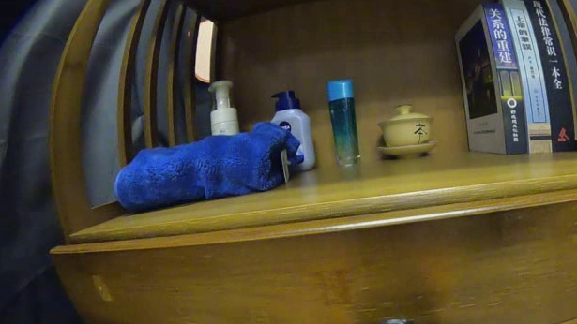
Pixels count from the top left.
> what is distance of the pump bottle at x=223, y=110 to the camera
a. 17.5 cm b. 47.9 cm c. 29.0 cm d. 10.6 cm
b. 47.9 cm
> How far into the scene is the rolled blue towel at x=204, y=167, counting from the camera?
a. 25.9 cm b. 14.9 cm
a. 25.9 cm
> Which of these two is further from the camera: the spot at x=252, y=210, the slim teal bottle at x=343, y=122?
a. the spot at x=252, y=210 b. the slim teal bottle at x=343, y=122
b. the slim teal bottle at x=343, y=122
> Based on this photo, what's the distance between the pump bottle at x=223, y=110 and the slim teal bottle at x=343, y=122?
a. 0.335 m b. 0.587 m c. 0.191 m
c. 0.191 m
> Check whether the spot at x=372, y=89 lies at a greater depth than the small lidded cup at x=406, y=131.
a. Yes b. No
a. Yes
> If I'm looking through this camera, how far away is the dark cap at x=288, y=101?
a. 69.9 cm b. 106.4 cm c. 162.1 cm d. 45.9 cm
d. 45.9 cm
